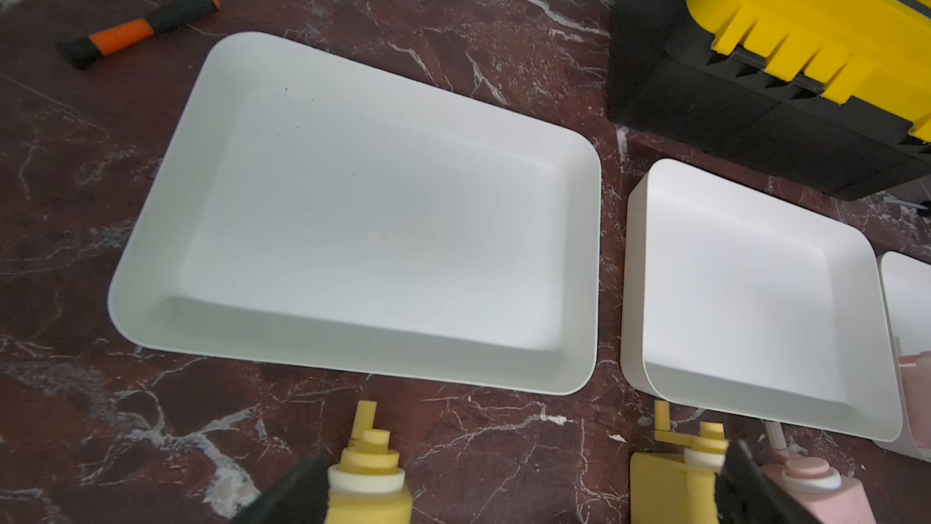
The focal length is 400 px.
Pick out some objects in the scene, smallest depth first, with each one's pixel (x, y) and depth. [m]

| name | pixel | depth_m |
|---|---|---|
| white tray | [304, 205] | 0.274 |
| white tray | [738, 299] | 0.379 |

